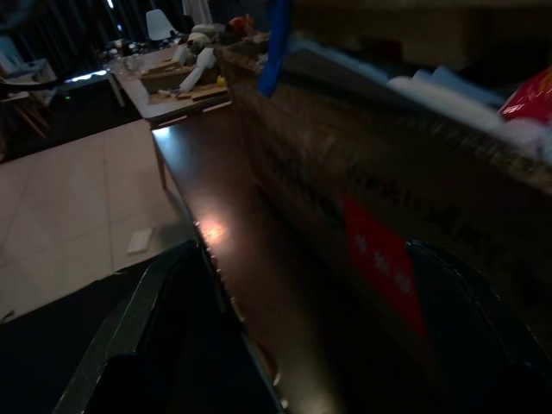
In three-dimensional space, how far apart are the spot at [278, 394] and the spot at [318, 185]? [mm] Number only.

147

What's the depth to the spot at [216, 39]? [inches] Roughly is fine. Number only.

36

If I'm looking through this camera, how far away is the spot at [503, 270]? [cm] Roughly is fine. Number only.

12

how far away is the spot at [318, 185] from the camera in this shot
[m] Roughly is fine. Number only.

0.25

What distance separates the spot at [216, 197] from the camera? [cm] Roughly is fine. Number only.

48

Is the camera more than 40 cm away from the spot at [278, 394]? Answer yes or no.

no

